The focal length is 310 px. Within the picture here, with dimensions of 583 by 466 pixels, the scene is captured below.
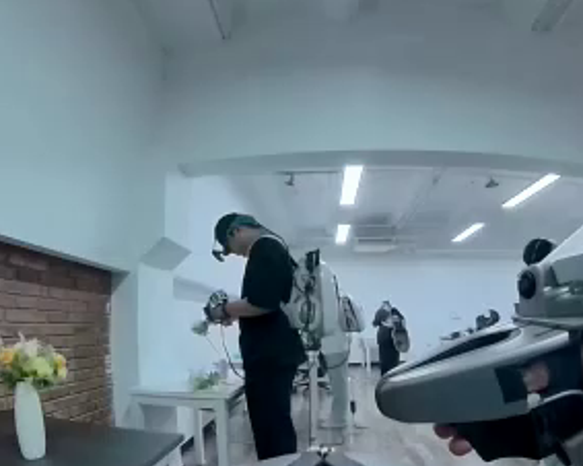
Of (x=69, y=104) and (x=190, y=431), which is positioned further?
(x=190, y=431)

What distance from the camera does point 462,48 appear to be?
210.2 cm

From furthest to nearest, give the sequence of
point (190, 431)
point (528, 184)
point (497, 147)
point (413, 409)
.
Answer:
point (528, 184)
point (190, 431)
point (497, 147)
point (413, 409)

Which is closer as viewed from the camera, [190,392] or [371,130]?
[190,392]

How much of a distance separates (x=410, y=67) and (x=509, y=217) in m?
3.723

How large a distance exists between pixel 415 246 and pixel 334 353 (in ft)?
8.728

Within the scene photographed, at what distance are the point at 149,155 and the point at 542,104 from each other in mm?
2805

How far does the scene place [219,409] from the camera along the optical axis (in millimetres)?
1351

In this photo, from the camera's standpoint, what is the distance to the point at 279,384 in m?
1.467

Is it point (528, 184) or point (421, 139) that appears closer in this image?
point (421, 139)

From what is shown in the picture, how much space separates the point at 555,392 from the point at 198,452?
262.4 centimetres

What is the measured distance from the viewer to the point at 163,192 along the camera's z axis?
74.68 inches

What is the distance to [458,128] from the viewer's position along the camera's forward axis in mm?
1906

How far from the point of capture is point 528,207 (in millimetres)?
4158

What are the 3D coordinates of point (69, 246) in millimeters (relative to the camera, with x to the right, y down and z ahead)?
(-1029, 21, 1312)

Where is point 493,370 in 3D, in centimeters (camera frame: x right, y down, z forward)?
(9.5, 6.1, 11.8)

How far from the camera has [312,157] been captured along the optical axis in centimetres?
202.4

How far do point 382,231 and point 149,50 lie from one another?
3.973 meters

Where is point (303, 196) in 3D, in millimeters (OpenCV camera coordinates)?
(178, -536, 4664)

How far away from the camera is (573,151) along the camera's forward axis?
70.80 inches

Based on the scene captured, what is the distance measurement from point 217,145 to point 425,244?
12.567ft

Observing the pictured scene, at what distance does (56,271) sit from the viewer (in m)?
1.354

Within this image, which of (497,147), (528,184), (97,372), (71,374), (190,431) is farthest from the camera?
(528,184)
